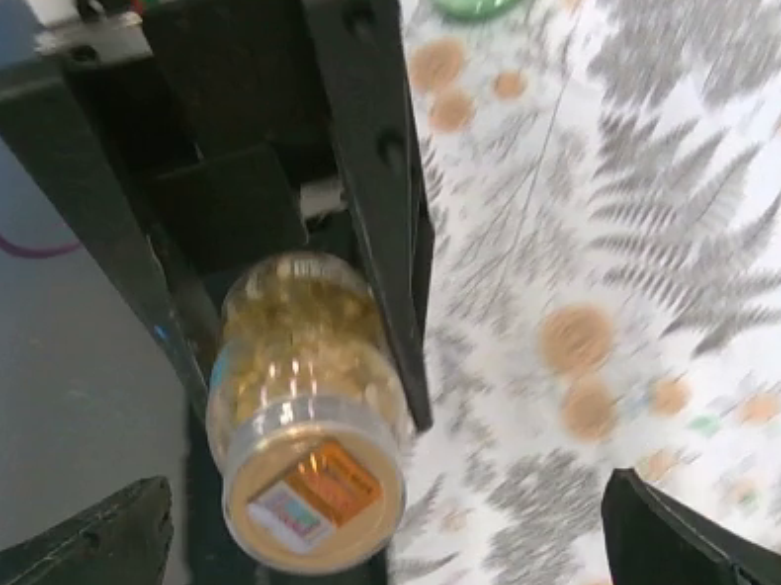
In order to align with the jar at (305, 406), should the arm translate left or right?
Left
